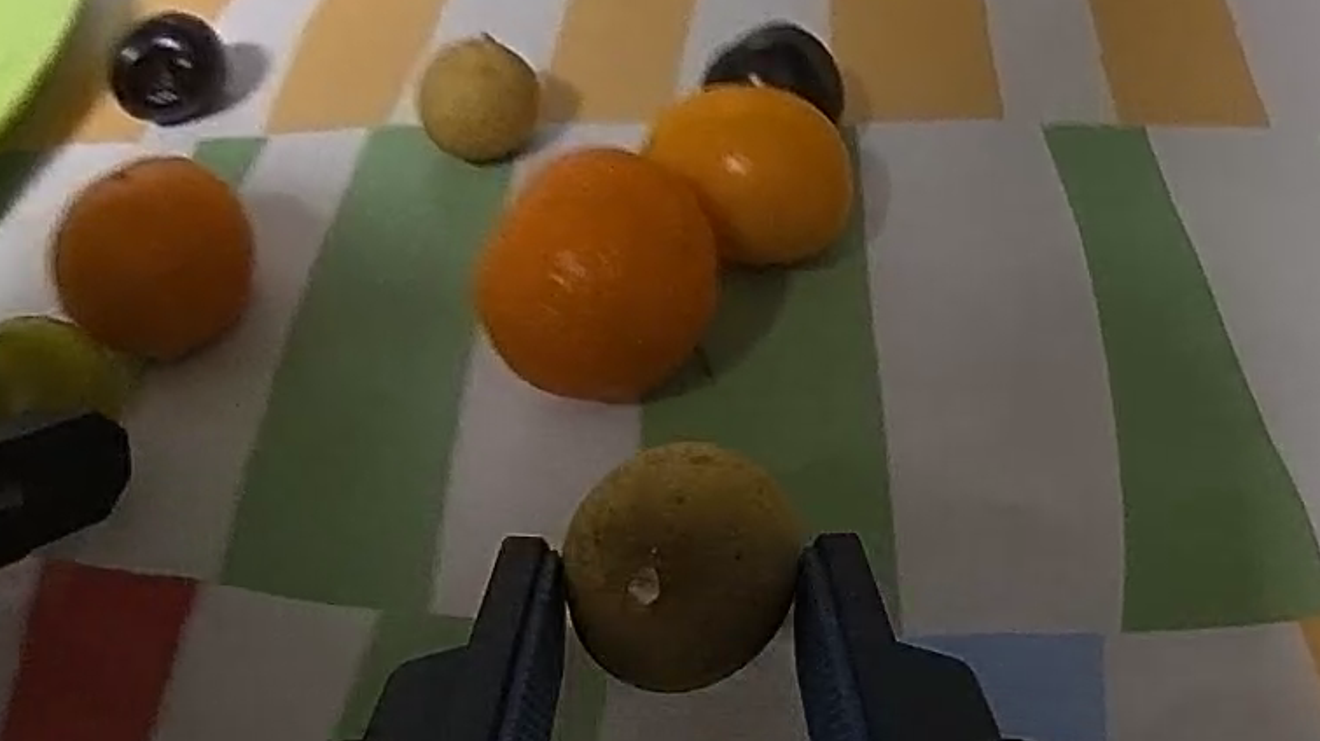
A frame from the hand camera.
Q1. If I tell you to grab whichever is farther right in the image, which do you take, the dark purple fruit @ [172, 65] or the orange fruit @ [598, 270]?
a) the dark purple fruit
b) the orange fruit
A1. b)

Q2. If someone looked at this image through the back of the sheet, on which side of the small yellow-brown round fruit @ [686, 539] would they see the dark purple fruit @ [172, 65], left or right?
a) left
b) right
A2. b)

Q3. Does reaching the dark purple fruit @ [172, 65] with the camera take a longer move than reaching the small yellow-brown round fruit @ [686, 539]?
a) yes
b) no
A3. a)

